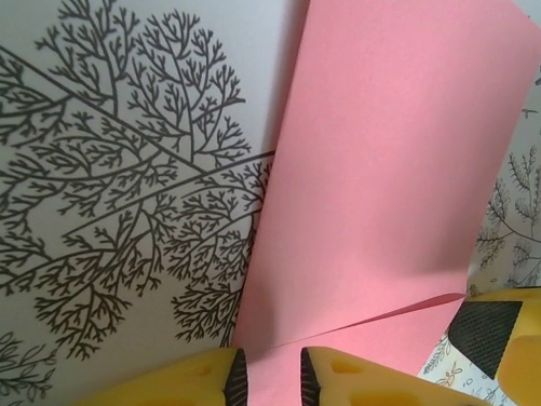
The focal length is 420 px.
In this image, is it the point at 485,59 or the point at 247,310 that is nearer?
the point at 247,310

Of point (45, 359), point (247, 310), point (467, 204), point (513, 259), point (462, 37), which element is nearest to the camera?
point (45, 359)

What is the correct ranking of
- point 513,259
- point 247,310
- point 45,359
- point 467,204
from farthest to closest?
point 513,259 → point 467,204 → point 247,310 → point 45,359

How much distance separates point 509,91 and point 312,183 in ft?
0.297

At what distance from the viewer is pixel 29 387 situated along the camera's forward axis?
68 mm

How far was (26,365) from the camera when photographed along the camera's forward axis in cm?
6.7

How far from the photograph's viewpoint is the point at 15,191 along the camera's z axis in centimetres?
6.1

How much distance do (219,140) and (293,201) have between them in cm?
2.2

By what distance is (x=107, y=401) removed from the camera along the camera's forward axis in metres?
0.066

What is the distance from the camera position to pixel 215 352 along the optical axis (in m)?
0.085

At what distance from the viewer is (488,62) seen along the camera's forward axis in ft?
0.425

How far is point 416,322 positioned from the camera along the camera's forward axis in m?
0.136

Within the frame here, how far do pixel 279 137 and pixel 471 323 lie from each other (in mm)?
107

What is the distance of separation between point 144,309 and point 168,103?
0.038m

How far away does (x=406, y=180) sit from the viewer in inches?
4.56

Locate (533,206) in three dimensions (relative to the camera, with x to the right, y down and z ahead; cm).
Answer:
(11.0, 0.2, 17.5)

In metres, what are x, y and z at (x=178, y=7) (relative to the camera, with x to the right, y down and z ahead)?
(-0.015, -0.032, 0.069)

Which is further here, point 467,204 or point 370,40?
point 467,204

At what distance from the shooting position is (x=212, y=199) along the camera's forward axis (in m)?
0.081

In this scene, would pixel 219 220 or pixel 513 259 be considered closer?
pixel 219 220

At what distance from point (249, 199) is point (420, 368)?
0.101 meters

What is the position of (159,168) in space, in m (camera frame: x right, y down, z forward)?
(-0.019, -0.006, 0.073)
